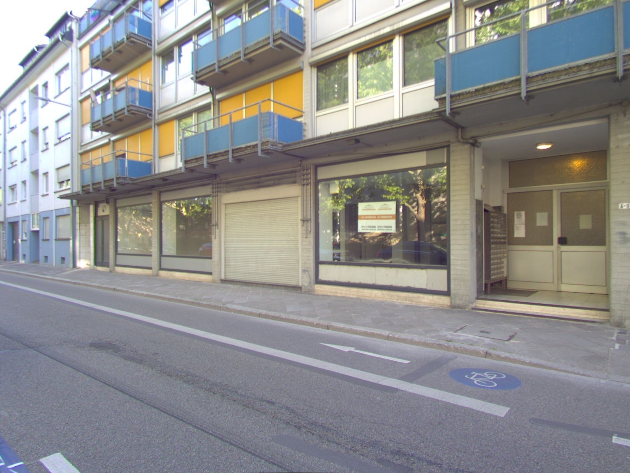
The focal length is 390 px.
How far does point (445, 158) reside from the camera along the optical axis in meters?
8.34

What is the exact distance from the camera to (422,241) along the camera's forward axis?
16.6 m

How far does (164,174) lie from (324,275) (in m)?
6.95

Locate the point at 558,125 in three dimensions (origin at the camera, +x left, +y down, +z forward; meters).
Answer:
(-4.33, -1.92, 7.25)

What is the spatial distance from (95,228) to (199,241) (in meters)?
5.24

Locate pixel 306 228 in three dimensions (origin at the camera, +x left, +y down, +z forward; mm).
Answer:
(252, -201, 10550)

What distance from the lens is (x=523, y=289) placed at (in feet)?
30.3

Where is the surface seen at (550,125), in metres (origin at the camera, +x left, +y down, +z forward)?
(-4.25, -1.95, 7.33)

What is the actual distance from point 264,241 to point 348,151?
383 cm

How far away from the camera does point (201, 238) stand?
2170cm

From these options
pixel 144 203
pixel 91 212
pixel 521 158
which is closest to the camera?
pixel 521 158

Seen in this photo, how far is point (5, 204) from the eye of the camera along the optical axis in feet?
98.8

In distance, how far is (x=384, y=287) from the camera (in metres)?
9.11

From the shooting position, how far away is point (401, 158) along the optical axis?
8.98m

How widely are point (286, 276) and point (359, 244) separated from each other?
358 inches

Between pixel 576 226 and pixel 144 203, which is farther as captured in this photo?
pixel 144 203

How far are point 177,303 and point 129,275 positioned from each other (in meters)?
8.22

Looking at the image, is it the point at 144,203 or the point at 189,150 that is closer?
the point at 189,150

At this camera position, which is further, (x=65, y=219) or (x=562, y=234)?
(x=65, y=219)

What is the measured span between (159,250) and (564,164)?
13.6 metres

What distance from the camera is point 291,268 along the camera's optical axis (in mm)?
10993

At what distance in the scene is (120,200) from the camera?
1760cm

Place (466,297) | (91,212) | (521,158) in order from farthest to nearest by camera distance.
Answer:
(91,212) > (521,158) > (466,297)
